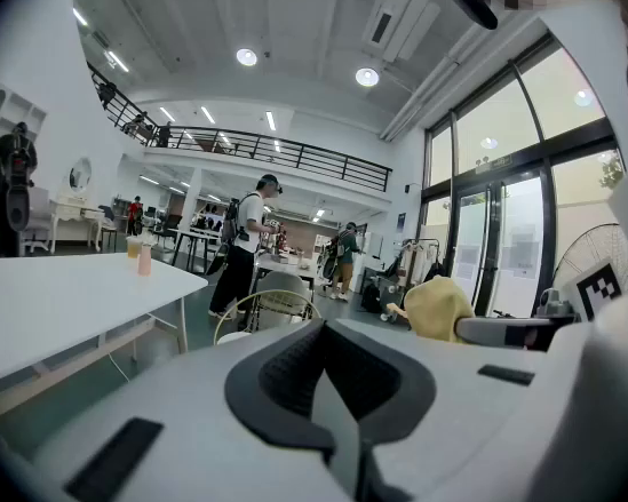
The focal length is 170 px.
[request] Tell me how far it is between point 283,260 and point 280,145. In meters, please.
[reply] Roughly 3.87 m
[request] Checking: how far is point 349,317 from my camera right now, in meters?
[reply] Roughly 2.84 m
[request] Tell me if point 398,118 is beyond 7.4 m from the camera. Write 1 for yes and 0 for no.
[reply] 0
[request] Give the depth of point 474,220 relative to the camera. In meters, please.
[reply] Roughly 2.09 m
[request] How far back from the lens is point 283,260, in meters?
[reply] Roughly 2.06 m
[request] How far away from the viewer does point 280,145 sit, in meters?
[reply] Roughly 4.32 m
